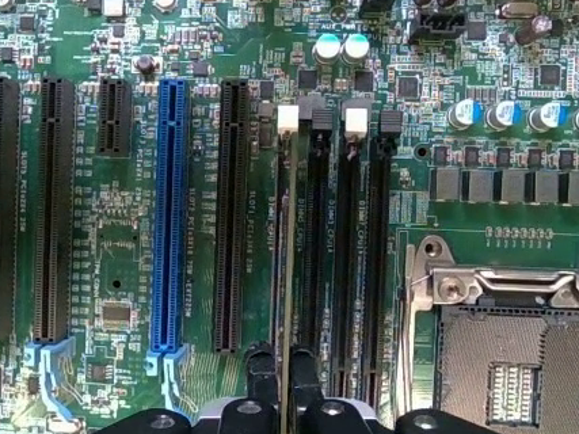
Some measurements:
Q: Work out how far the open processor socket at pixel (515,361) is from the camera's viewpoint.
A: roughly 18.4 cm
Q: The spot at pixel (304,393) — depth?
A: roughly 12.9 cm
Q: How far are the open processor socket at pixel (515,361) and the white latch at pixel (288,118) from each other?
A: roughly 11.0 cm
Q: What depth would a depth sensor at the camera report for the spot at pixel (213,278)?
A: roughly 18.3 cm
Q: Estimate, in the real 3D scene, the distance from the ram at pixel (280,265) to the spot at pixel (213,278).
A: roughly 2.3 cm
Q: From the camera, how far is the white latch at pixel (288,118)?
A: roughly 16.5 cm
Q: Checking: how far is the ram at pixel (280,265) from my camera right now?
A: roughly 18.2 cm
